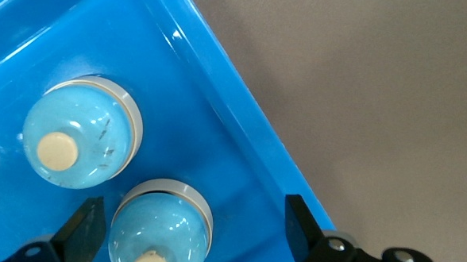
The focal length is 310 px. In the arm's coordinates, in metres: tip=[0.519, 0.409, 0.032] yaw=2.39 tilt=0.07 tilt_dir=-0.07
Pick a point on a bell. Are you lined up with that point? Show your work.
Bell: at (161, 235)
Spot straight below the gripper: (200, 173)
Error right in the picture ≈ -0.018 m
Error up in the picture ≈ -0.020 m
Picture right, in the arm's axes = (cos(yaw), sin(yaw)) = (cos(2.39), sin(2.39)) = (-0.731, 0.683)
Picture up, in the arm's axes = (-sin(yaw), cos(yaw)) = (-0.683, -0.731)
Move = error right × picture right + error up × picture up = -0.018 × (-0.731, 0.683) + (-0.020) × (-0.683, -0.731) = (0.027, 0.002) m
Goal = tip + move = (0.519, 0.409) + (0.027, 0.002) = (0.546, 0.411) m
Length of the move = √(0.027² + 0.002²) = 0.027 m
Lined up (within 0.02 m)? 0.027 ≥ 0.02, so no
